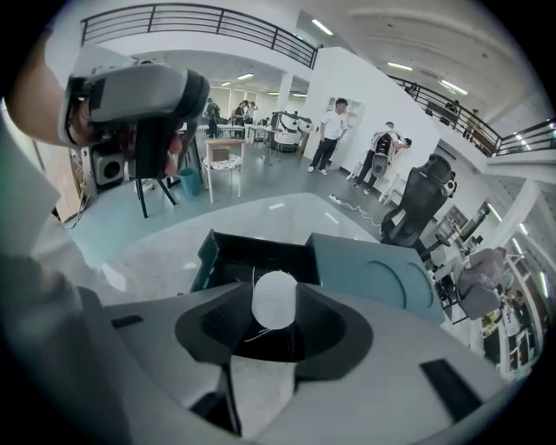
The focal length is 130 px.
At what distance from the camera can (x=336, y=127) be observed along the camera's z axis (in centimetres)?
211.2

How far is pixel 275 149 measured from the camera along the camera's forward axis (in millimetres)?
3439

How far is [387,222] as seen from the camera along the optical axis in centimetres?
108.9

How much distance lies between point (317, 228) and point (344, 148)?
3853 mm

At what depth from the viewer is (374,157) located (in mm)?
2237

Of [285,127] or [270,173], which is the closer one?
[270,173]

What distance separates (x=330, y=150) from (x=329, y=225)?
110.63 inches

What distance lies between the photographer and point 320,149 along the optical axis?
2508 mm

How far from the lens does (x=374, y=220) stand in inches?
73.96

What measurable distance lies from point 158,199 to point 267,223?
1.767 metres

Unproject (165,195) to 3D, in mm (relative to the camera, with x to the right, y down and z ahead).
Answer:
(-1431, -320, 1376)

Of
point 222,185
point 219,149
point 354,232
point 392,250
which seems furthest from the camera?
point 222,185

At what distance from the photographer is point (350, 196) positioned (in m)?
2.295

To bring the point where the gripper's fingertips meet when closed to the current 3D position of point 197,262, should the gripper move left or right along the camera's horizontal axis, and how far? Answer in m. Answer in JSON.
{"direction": "left", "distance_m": 0.134}

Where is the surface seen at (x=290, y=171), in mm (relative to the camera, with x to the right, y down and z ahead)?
(292, -989, 2573)

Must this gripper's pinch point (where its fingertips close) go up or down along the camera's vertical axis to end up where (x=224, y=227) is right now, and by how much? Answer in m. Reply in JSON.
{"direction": "up", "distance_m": 0.036}

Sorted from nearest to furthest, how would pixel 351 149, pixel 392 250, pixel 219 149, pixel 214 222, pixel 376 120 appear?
pixel 392 250 → pixel 214 222 → pixel 219 149 → pixel 376 120 → pixel 351 149

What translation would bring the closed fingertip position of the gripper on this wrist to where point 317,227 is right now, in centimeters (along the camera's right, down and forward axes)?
(12.2, -3.2, 24.9)

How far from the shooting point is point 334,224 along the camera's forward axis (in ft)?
1.229

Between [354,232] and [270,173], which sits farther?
[270,173]

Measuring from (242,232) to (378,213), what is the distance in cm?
266.7

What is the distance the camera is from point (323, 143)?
2397mm

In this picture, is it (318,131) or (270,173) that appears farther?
(318,131)

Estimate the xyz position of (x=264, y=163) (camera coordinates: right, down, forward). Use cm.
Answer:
(-24.9, -118.6, 262.8)

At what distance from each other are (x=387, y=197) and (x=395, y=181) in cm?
40.5

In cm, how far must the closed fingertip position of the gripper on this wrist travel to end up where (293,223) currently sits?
24.8

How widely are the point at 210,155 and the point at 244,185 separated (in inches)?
28.67
